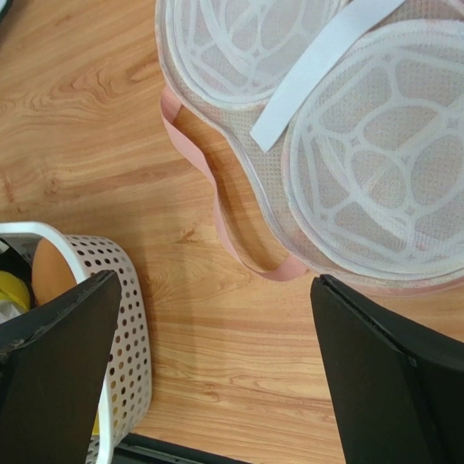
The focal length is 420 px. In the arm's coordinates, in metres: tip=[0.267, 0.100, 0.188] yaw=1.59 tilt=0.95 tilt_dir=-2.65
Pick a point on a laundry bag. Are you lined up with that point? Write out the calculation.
Laundry bag: at (390, 107)
Where the gripper would land, going straight down: (341, 241)
Gap right in the picture ≈ 0.030 m
Gap up in the picture ≈ 0.084 m
Picture right, in the arm's axes = (cos(yaw), sin(yaw)) = (cos(1.59), sin(1.59)) = (-0.019, 1.000)
Picture up, in the arm's axes = (-sin(yaw), cos(yaw)) = (-1.000, -0.019)
Move = gap right · picture right + gap up · picture up = 0.030 · (-0.019, 1.000) + 0.084 · (-1.000, -0.019) = (-0.085, 0.028) m
New position = tip + move = (0.267, 0.100) + (-0.085, 0.028) = (0.182, 0.128) m
Length of the move = √((-0.085)² + 0.028²) = 0.089 m
Lined up (within 0.02 m)? 0.089 ≥ 0.02, so no
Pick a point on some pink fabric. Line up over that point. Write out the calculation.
Pink fabric: at (196, 156)
Where the gripper would land, going straight down: (341, 241)
Gap right in the picture ≈ -0.125 m
Gap up in the picture ≈ 0.064 m
Picture right, in the arm's axes = (cos(yaw), sin(yaw)) = (cos(1.59), sin(1.59)) = (-0.019, 1.000)
Picture up, in the arm's axes = (-sin(yaw), cos(yaw)) = (-1.000, -0.019)
Move = gap right · picture right + gap up · picture up = -0.125 · (-0.019, 1.000) + 0.064 · (-1.000, -0.019) = (-0.062, -0.126) m
New position = tip + move = (0.267, 0.100) + (-0.062, -0.126) = (0.205, -0.026) m
Length of the move = √((-0.062)² + (-0.126)²) = 0.140 m
Lined up already (within 0.02 m)? 0.140 ≥ 0.02, so no
